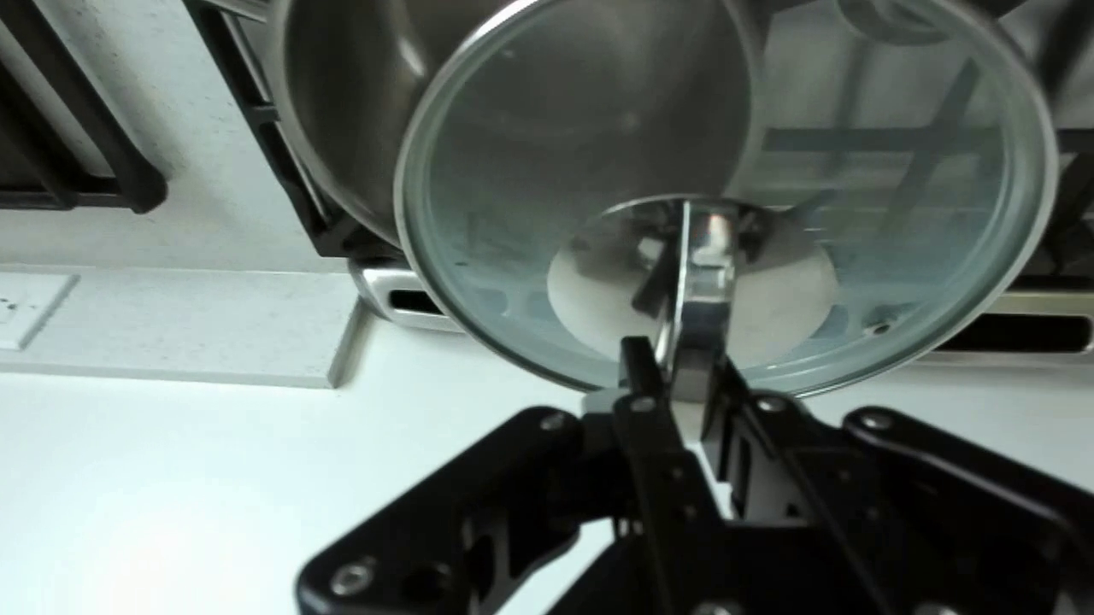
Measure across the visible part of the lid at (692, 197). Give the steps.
Physical size ≈ 16.6 cm
Edges: (396, 197), (1050, 197)
Size in the image = 1050 - 396 = 654 px
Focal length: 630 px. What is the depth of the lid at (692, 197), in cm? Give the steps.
Depth = focal length × physical size / size in the image = 630 × 16.6 / 654 = 16.0 cm
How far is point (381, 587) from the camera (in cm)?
8.1
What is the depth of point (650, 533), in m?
0.084
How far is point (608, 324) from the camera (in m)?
0.186
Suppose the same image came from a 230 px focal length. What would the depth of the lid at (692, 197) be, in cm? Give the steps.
Depth = focal length × physical size / size in the image = 230 × 16.6 / 654 = 5.8 cm
